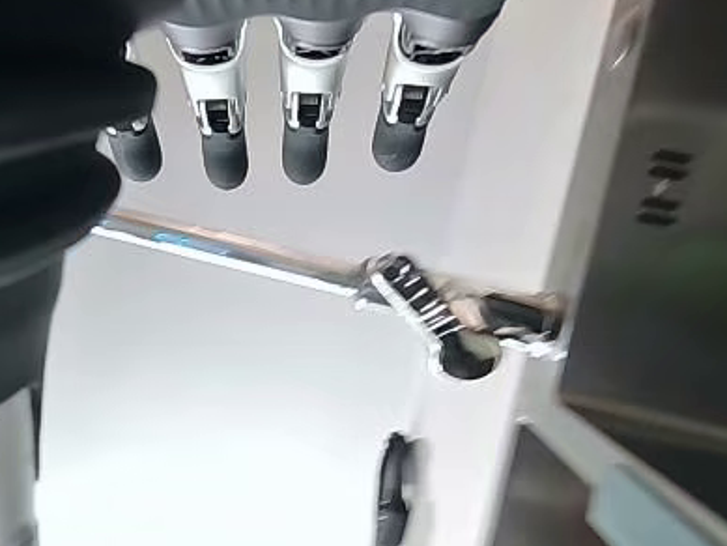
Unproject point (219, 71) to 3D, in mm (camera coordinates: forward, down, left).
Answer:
(154, -54, 39)

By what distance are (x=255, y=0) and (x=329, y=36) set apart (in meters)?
0.035

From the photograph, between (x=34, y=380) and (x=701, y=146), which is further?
(x=701, y=146)

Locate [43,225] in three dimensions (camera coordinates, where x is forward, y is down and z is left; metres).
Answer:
(0.056, -0.005, 0.033)

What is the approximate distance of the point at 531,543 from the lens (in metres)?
0.465

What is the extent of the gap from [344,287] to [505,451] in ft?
0.586

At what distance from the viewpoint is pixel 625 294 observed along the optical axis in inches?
15.72

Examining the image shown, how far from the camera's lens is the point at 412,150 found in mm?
188

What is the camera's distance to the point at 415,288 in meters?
0.365

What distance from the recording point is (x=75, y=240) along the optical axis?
62 millimetres

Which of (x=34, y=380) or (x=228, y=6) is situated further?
(x=228, y=6)

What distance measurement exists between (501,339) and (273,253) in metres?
0.161

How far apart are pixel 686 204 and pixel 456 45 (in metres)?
0.309

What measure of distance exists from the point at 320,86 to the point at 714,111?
1.072ft

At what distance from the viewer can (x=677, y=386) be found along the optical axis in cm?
39.9

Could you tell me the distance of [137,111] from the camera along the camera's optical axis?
6.9cm

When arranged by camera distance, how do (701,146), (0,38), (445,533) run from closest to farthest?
(0,38), (701,146), (445,533)

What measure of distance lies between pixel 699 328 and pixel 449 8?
0.354 m

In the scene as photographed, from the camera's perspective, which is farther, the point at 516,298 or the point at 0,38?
the point at 516,298

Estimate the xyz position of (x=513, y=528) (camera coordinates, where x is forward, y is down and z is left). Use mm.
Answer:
(467, 187, -106)

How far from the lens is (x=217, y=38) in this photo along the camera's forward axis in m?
0.136

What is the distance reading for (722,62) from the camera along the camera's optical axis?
1.284 feet

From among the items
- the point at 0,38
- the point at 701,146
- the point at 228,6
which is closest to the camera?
the point at 0,38
